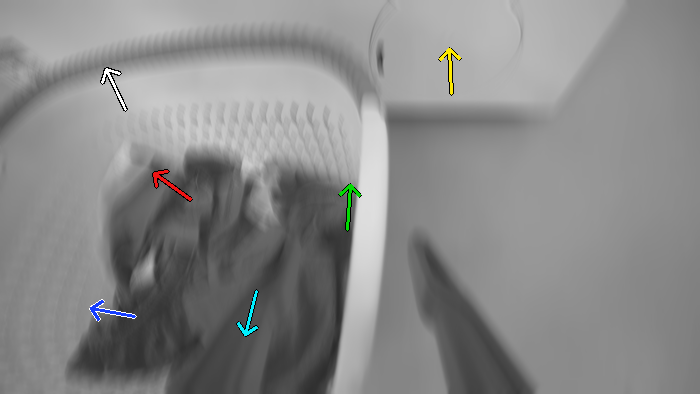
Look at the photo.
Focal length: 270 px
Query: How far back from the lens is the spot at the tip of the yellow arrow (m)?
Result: Around 0.209 m.
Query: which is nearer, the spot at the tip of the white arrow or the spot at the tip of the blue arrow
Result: The spot at the tip of the white arrow is closer.
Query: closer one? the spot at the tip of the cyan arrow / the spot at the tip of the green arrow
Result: Going with the spot at the tip of the cyan arrow.
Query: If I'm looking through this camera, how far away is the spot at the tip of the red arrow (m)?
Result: Around 0.274 m.
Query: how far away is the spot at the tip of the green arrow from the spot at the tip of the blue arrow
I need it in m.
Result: Around 0.270 m.
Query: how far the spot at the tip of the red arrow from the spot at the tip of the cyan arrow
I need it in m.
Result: Roughly 0.277 m in a straight line.
